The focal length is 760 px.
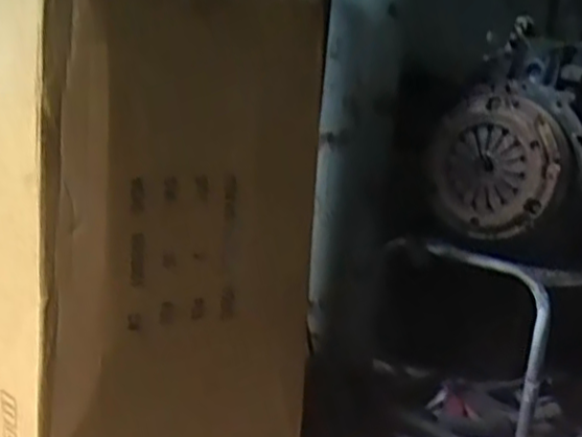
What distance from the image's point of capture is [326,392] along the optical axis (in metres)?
1.810

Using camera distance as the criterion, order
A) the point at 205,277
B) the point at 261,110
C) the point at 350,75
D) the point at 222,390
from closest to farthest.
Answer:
the point at 261,110 < the point at 205,277 < the point at 222,390 < the point at 350,75

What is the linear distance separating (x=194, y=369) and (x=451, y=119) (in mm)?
672

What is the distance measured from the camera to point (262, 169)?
3.871 feet

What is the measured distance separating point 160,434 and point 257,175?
0.517m

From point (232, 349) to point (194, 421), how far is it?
0.148m

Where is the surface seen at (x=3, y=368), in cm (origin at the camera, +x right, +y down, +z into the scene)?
(-49.1, 25.6, 130.7)

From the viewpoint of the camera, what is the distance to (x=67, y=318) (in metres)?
1.188

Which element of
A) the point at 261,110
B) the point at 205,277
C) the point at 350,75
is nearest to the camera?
the point at 261,110

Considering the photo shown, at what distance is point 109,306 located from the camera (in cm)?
119.2

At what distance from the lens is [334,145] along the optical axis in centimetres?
159.9

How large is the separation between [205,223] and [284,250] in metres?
0.215

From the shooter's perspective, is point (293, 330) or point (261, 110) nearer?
point (261, 110)

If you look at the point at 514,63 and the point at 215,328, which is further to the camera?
the point at 514,63

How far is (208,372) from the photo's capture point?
4.503ft

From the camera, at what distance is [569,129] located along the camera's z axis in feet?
4.656

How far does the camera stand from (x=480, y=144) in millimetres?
1418

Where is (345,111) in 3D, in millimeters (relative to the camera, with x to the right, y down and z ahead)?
(112, -220, 1571)

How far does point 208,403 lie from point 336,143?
0.591m

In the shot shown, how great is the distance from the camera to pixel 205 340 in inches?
52.64

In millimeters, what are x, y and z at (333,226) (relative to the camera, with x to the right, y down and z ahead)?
(94, 17, 1678)

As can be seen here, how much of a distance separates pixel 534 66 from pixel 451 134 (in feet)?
0.700
